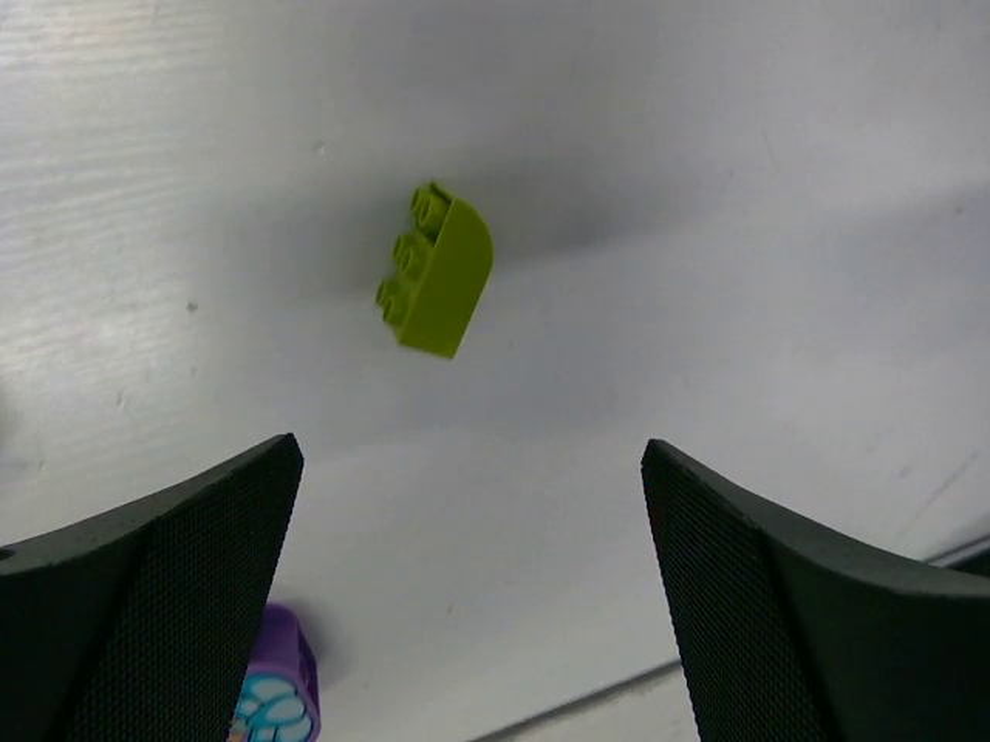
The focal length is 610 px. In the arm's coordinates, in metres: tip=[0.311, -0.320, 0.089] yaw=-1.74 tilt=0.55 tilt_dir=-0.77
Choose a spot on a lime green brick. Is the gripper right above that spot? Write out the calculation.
Lime green brick: pixel (441, 258)
Spot straight below the gripper: (408, 337)
Error right in the picture ≈ 0.005 m
Error up in the picture ≈ 0.036 m
Picture right, in the arm's axes = (cos(yaw), sin(yaw)) = (cos(-1.74), sin(-1.74)) = (-0.168, -0.986)
Picture up, in the arm's axes = (-sin(yaw), cos(yaw)) = (0.986, -0.168)
Move = error right × picture right + error up × picture up = 0.005 × (-0.168, -0.986) + 0.036 × (0.986, -0.168) = (0.035, -0.011) m
Target = tip + move = (0.311, -0.320) + (0.035, -0.011) = (0.346, -0.331) m
Distance to move = √(0.035² + (-0.011)²) = 0.037 m
Lined up (within 0.02 m)? 0.037 ≥ 0.02, so no
